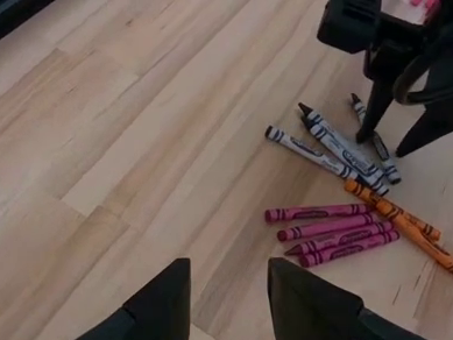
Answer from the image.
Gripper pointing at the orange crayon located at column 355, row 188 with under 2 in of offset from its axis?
No
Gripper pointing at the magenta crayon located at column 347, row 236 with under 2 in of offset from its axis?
No
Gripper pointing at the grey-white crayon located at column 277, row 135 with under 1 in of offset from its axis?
No
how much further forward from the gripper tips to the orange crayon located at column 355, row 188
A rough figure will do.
19 cm
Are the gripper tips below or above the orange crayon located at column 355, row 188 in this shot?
Below
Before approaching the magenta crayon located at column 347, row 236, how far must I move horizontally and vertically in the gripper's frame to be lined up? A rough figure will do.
Right by 10 cm, down by 5 cm
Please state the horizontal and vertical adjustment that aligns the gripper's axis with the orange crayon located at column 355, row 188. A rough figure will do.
Right by 11 cm, down by 3 cm
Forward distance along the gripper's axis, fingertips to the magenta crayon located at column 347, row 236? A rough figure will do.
16 cm
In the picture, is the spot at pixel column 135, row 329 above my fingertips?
No
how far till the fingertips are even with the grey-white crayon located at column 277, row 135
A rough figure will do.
21 cm
